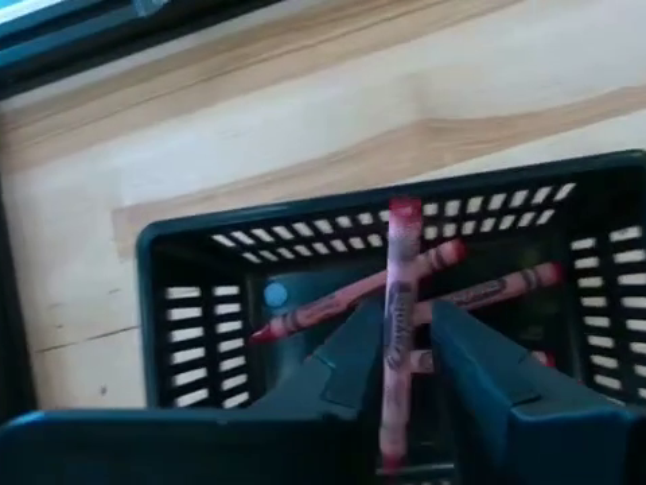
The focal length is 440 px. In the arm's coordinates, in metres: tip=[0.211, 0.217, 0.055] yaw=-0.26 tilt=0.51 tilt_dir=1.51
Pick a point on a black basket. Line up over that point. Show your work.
Black basket: pixel (610, 182)
Spot straight below the gripper: (415, 318)
Gap right in the picture ≈ 0.057 m
Gap up in the picture ≈ 0.039 m
Picture right, in the arm's axes = (cos(yaw), sin(yaw)) = (cos(-0.26), sin(-0.26)) = (0.966, -0.257)
Picture up, in the arm's axes = (-sin(yaw), cos(yaw)) = (0.257, 0.966)
Move = gap right × picture right + gap up × picture up = 0.057 × (0.966, -0.257) + 0.039 × (0.257, 0.966) = (0.065, 0.023) m
Goal = tip + move = (0.211, 0.217) + (0.065, 0.023) = (0.276, 0.240) m
Length of the move = √(0.065² + 0.023²) = 0.069 m
Lined up already (within 0.02 m)? 0.069 ≥ 0.02, so no
